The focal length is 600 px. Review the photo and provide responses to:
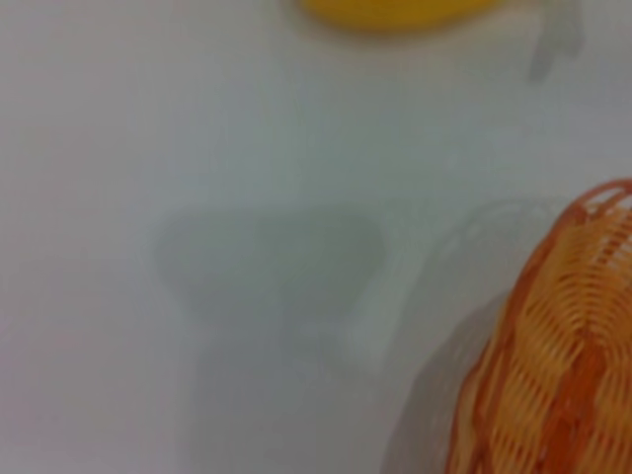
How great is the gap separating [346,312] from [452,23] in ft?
0.603

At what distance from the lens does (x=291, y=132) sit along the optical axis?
324mm

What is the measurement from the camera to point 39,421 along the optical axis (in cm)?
26.7

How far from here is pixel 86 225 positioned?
12.16 inches

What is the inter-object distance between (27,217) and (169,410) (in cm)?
13.0

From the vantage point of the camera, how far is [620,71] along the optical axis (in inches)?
12.79

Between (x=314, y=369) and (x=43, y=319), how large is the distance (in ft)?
0.431

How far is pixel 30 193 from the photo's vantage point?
32.0 centimetres

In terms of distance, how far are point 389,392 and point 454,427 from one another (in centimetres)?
3.0

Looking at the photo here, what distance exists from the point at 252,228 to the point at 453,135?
0.116 metres

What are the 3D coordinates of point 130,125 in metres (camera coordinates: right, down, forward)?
(-0.098, -0.063, 0.334)

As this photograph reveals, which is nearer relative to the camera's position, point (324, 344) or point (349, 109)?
point (324, 344)

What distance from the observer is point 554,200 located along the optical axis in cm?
29.5

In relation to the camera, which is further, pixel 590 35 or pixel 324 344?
pixel 590 35

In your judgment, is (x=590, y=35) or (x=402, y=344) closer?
(x=402, y=344)

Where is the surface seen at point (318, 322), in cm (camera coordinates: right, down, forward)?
(0.4, 3.8, 27.7)

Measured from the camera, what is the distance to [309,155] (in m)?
0.317

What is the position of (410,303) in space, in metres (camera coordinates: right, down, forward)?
(0.047, 0.029, 0.278)

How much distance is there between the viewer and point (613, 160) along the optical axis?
0.992ft

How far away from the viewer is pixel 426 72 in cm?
33.4

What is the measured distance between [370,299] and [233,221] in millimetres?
80
